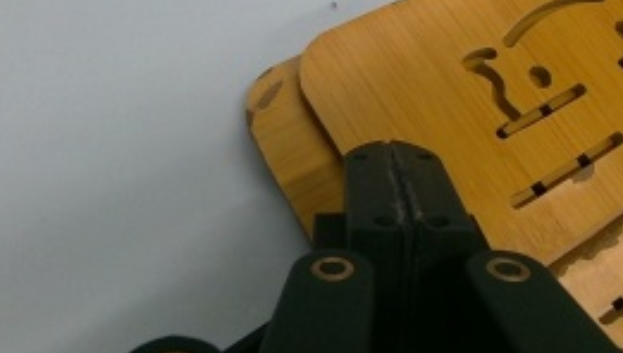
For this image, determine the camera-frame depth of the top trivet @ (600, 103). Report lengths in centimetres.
Maybe 12.6 cm.
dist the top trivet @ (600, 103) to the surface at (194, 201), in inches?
4.1 in
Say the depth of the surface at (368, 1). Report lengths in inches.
The camera is 5.7 in from the surface at (368, 1).
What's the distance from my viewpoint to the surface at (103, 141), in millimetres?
127 mm.
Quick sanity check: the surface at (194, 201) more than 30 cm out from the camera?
no
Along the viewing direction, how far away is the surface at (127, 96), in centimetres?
I'd estimate 13.1 cm.
